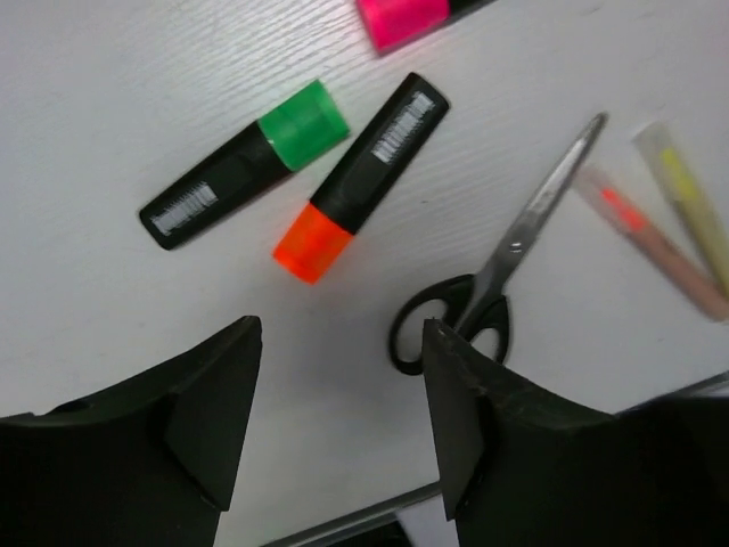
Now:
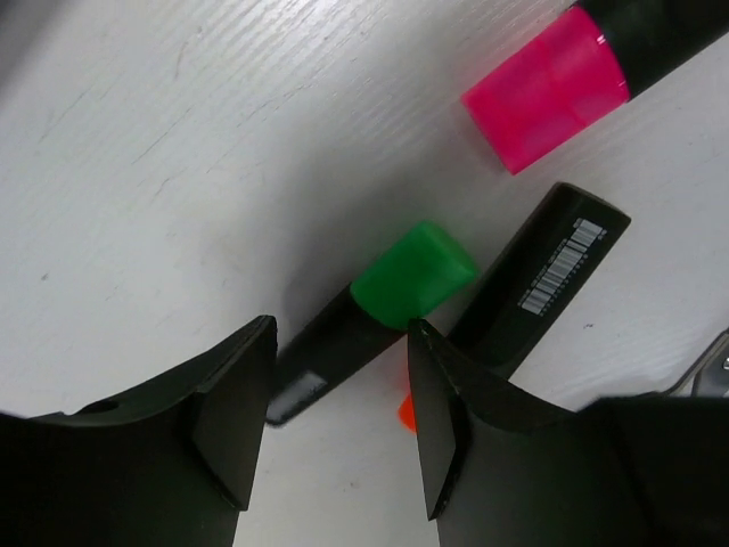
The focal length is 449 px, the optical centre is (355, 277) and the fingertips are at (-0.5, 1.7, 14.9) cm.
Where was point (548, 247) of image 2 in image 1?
[395, 111]
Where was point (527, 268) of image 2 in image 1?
[381, 126]
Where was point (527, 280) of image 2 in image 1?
[379, 134]
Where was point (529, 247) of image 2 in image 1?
[384, 114]
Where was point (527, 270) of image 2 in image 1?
[381, 127]
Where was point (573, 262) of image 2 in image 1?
[412, 125]
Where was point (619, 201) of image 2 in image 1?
[445, 91]
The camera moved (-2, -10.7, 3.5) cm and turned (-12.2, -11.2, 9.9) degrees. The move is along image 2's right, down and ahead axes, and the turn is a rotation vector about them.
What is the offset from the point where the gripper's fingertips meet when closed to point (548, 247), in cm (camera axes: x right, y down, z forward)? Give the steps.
Same point in image 1: (395, 111)
Lens distortion: small
Without the rotation = (395, 111) rotated by (12.2, 11.2, -9.9) degrees = (453, -30)
Parallax in y = -30 - 247 = -277 px
Pixels from centre = -30 - 277 = -307 px
Depth = (focal length × move down - pixels from centre × move ahead) / parallax = (449 × (-10.7) - (-307) × 3.5) / (-277) = (-4804.3 - (-1074.5)) / (-277) = -3729.8 / (-277) = 13.5 cm
Right of the camera = (x - centre x) × depth / focal length = (548 - 355) × 13.5 / 449 = 5.8 cm
Down from the camera = (y - centre y) × depth / focal length = (247 - 277) × 13.5 / 449 = -0.9 cm
Offset = (right, down, depth) - fingertips = (5.8, -0.9, 13.5) - (-0.5, 1.7, 14.9) = (6.3, -2.6, -1.4) cm
Between the fingers? no
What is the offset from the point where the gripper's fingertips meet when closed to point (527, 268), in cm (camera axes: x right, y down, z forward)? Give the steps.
Same point in image 1: (381, 126)
Lens distortion: small
Without the rotation = (381, 126) rotated by (12.2, 11.2, -9.9) degrees = (439, -7)
Parallax in y = -7 - 268 = -275 px
Pixels from centre = -7 - 277 = -284 px
Depth = (focal length × move down - pixels from centre × move ahead) / parallax = (449 × (-10.7) - (-284) × 3.5) / (-275) = (-4804.3 - (-994)) / (-275) = -3810.3 / (-275) = 13.9 cm
Right of the camera = (x - centre x) × depth / focal length = (527 - 355) × 13.9 / 449 = 5.3 cm
Down from the camera = (y - centre y) × depth / focal length = (268 - 277) × 13.9 / 449 = -0.3 cm
Offset = (right, down, depth) - fingertips = (5.3, -0.3, 13.9) - (-0.5, 1.7, 14.9) = (5.8, -2.0, -1.0) cm
Between the fingers? no
